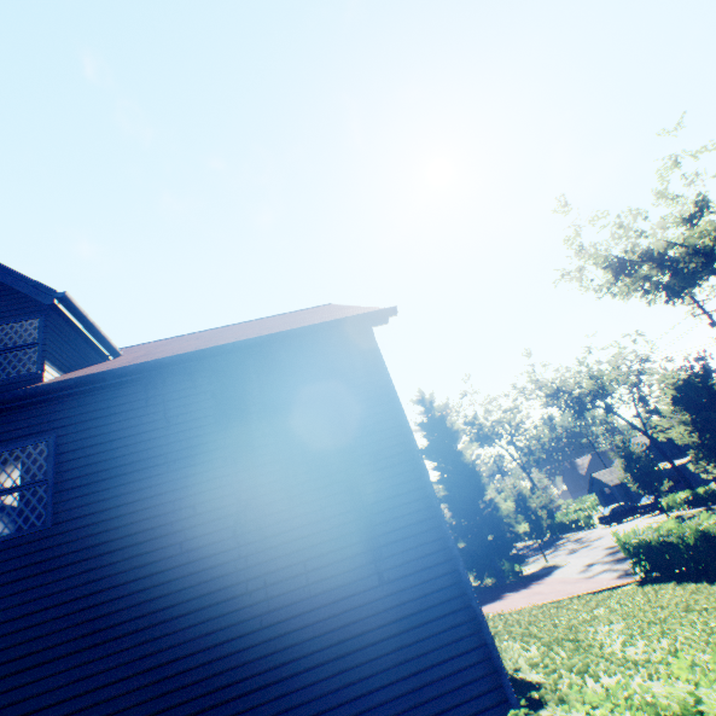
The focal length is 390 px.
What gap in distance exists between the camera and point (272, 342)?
7572 mm

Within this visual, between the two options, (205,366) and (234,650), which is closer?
(234,650)

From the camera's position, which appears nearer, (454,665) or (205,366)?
(454,665)

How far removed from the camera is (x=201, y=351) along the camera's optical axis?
724 cm

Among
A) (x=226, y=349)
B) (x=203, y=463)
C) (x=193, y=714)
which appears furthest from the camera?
(x=226, y=349)

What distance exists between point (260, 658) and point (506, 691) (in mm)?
3445

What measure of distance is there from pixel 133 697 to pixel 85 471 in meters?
3.37

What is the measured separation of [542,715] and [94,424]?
8.44m

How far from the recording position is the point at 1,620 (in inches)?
211

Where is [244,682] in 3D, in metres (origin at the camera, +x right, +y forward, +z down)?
(-1.57, 5.22, 4.48)

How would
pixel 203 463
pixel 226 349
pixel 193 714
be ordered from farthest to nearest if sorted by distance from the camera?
pixel 226 349 > pixel 203 463 > pixel 193 714

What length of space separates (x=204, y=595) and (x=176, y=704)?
4.10 ft

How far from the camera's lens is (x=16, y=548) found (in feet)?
19.0

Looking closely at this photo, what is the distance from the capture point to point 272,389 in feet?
24.4

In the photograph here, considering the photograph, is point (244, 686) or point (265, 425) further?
point (265, 425)

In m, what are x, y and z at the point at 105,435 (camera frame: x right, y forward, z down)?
(-4.49, 6.76, 1.39)

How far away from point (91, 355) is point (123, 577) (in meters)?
6.02

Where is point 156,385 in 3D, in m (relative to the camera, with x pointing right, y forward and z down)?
(-3.86, 7.30, 0.55)

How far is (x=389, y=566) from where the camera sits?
238 inches

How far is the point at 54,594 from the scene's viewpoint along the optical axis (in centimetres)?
555

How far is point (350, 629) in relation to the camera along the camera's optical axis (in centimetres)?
561

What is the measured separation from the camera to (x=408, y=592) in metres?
5.90

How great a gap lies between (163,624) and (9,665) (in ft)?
6.59
